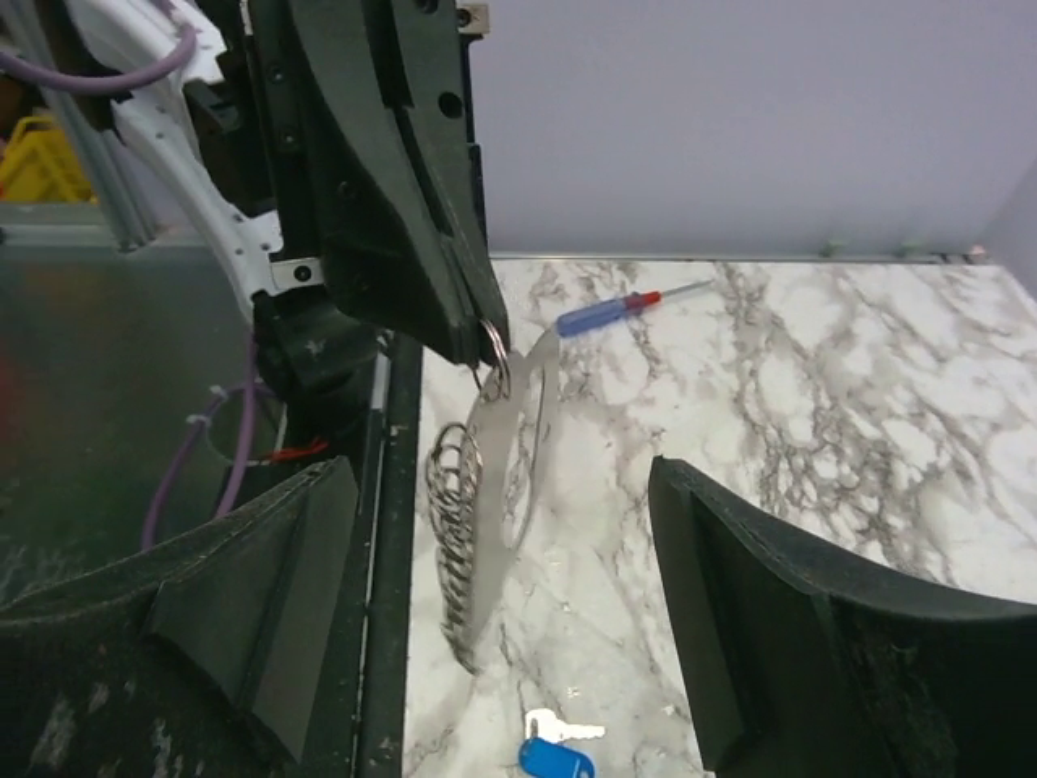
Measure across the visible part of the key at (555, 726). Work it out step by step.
Real size ~ 5.2 cm
Opposite edges: (526, 722), (605, 733)
Apparent size = sqrt((605 - 526)**2 + (733 - 722)**2) = 80 px
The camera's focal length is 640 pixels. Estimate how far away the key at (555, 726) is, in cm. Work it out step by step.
Distance = focal length * real size / apparent size = 640 * 5.2 / 80 = 41.6 cm
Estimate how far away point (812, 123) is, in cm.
69.4
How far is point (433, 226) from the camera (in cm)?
17.5
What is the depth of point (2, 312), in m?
0.630
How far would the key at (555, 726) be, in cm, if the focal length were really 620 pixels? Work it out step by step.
Distance = focal length * real size / apparent size = 620 * 5.2 / 80 = 40.3 cm
